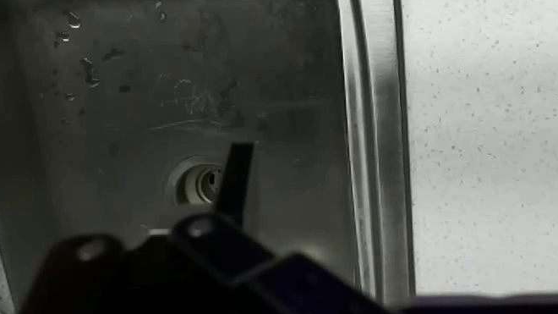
viewer distance to the table at pixel (x=539, y=8) (centimetres) = 46.2
depth at the spot at pixel (x=443, y=213) (centimetres) = 54.5
farther object (the spot at pixel (x=227, y=279) | the spot at pixel (x=296, y=123)) = spot at pixel (x=296, y=123)
the spot at pixel (x=36, y=150) compared to the spot at pixel (x=408, y=267), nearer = spot at pixel (x=408, y=267)
depth of the spot at pixel (x=396, y=96) (centimetres) = 50.7
the spot at pixel (x=33, y=48) camera depth (centimetres) = 67.9
real distance the table at pixel (x=539, y=8) to the spot at pixel (x=33, y=48) (centimetres) = 51.8
